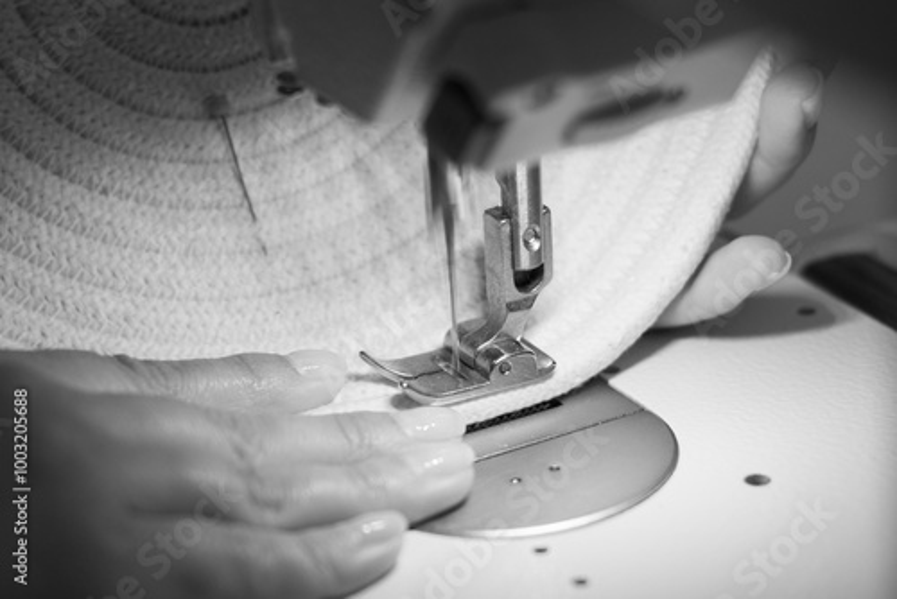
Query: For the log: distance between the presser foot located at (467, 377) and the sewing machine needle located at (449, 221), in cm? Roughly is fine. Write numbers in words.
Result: five centimetres
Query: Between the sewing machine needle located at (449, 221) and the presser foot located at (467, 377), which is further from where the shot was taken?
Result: the presser foot
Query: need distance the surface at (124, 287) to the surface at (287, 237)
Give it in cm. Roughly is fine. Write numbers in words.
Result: three centimetres
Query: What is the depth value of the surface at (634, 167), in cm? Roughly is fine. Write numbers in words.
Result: thirty-five centimetres
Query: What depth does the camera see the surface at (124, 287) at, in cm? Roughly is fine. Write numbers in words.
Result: thirty-four centimetres
